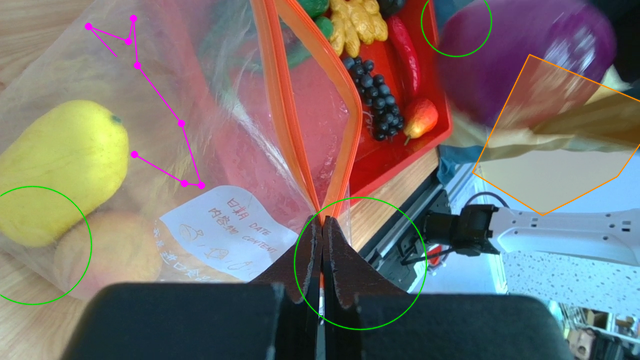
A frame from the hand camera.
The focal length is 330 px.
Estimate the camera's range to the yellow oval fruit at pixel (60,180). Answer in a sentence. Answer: Its depth is about 20.8 cm.
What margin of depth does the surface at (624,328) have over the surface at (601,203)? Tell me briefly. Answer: Just about 229.7 cm.
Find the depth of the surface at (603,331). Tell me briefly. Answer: About 302.8 cm from the camera.
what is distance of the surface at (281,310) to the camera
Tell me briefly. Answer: 3.6 cm or so.
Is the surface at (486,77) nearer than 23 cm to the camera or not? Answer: Yes.
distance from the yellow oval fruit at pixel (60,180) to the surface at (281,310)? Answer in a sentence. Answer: That's roughly 24.0 cm.
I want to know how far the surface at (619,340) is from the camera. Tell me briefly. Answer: Close to 295.9 cm.
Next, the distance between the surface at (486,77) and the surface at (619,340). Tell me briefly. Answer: 412.5 cm or so.
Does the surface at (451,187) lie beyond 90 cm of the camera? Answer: No.
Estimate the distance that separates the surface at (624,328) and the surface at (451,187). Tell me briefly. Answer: Around 361.3 cm, point to point.
